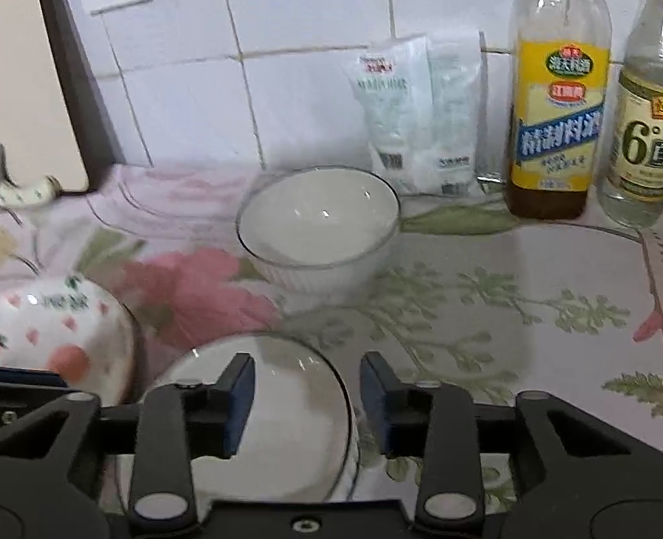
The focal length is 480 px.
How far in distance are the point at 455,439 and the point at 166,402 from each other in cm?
5.3

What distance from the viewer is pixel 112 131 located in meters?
0.533

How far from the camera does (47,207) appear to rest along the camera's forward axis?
521 mm

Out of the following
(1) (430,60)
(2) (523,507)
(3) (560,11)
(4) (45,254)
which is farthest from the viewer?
(4) (45,254)

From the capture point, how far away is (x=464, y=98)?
38.1 cm

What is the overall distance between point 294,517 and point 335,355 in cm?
27.1

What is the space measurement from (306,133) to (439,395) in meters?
0.420

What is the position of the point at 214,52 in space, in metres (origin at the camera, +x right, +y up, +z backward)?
(-0.112, 0.211, -0.436)

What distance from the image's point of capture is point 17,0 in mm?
390

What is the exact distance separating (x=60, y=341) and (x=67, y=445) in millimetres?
311

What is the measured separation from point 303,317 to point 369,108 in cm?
18.1

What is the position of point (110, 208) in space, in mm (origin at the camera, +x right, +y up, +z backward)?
(-242, 66, -497)

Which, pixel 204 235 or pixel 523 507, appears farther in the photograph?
pixel 204 235

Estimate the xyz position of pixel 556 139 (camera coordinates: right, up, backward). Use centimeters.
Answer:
(17.9, 10.1, -35.0)

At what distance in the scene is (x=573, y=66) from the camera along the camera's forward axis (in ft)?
1.003

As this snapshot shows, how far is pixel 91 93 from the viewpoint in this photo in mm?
500

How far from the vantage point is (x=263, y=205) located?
37.9 cm

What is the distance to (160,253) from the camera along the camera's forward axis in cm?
43.2

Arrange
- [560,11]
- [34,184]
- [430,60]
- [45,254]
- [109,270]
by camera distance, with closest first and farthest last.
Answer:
[560,11] < [430,60] < [109,270] < [45,254] < [34,184]

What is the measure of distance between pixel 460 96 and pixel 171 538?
39.6 cm

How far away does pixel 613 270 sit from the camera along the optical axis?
0.348m

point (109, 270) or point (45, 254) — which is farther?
point (45, 254)

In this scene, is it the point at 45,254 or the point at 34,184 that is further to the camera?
the point at 34,184
